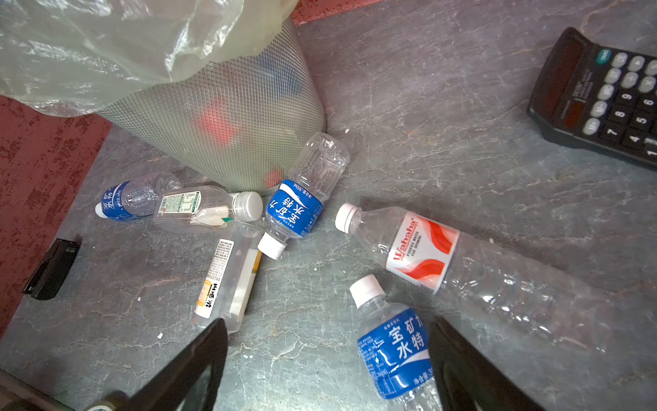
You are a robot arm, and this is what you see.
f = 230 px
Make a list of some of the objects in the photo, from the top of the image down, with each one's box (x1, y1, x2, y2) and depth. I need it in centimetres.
- clear plastic bag: [0, 0, 296, 116]; 13.5 cm
- mesh trash can: [99, 18, 325, 192]; 24.5 cm
- clear plastic bottle: [258, 133, 349, 259]; 27.2 cm
- clear plastic bottle: [95, 172, 182, 221]; 38.3 cm
- blue label plastic bottle: [267, 179, 323, 237]; 27.2 cm
- blue label plastic bottle: [100, 181, 141, 221]; 39.3 cm
- clear plastic bottle: [153, 186, 263, 234]; 32.6 cm
- clear plastic bottle: [336, 203, 613, 352]; 19.3 cm
- clear plastic bottle: [192, 221, 264, 334]; 27.3 cm
- clear plastic bottle: [350, 274, 442, 411]; 19.2 cm
- blue label plastic bottle: [358, 308, 433, 399]; 18.8 cm

